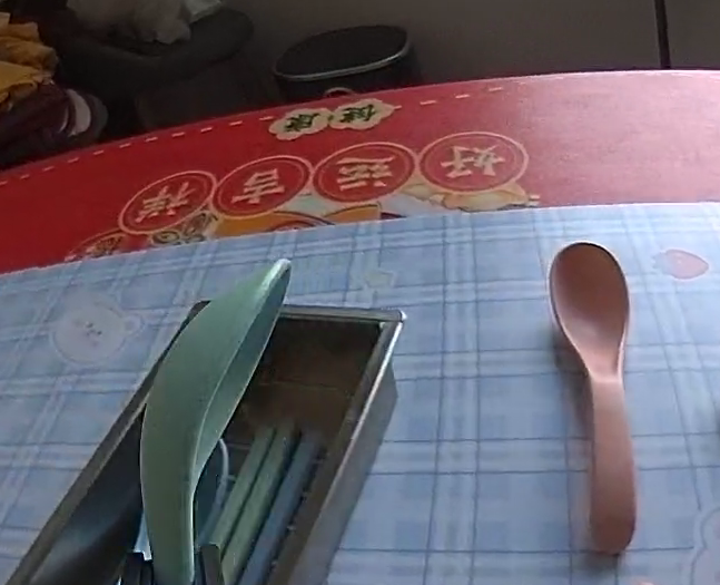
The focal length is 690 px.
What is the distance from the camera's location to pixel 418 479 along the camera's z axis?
25.4 cm

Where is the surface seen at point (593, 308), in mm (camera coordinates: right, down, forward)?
(104, 3, 294)

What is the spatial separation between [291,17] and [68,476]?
109.4 cm

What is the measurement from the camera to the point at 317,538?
21.2cm

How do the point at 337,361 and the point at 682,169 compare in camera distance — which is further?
the point at 682,169

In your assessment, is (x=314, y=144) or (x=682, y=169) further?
(x=314, y=144)

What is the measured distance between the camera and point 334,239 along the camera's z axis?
0.397m

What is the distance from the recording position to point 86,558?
0.221 metres

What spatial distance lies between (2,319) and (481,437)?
317mm

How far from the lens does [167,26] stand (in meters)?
1.000

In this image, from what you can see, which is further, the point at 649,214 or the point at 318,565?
the point at 649,214

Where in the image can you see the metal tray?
(360, 387)

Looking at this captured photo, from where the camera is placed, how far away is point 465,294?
1.105 ft

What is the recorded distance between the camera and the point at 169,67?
989 millimetres

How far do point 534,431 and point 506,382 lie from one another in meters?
0.030

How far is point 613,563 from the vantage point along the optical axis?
212 mm

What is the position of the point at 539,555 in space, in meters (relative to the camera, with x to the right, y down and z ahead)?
(0.065, 0.085, 0.219)

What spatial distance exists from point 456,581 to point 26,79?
0.871 m
